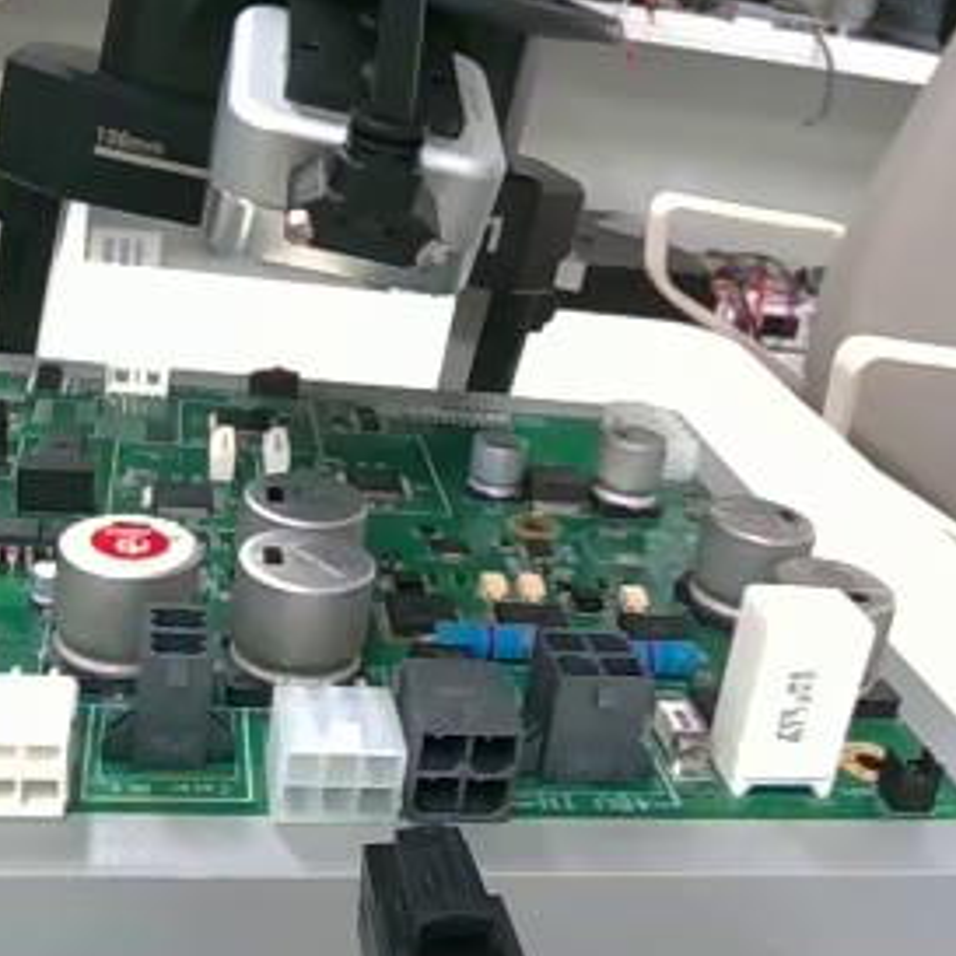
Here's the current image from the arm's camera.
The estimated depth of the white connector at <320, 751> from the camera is 15.0 centimeters.
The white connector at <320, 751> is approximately 1.5 centimeters in width.
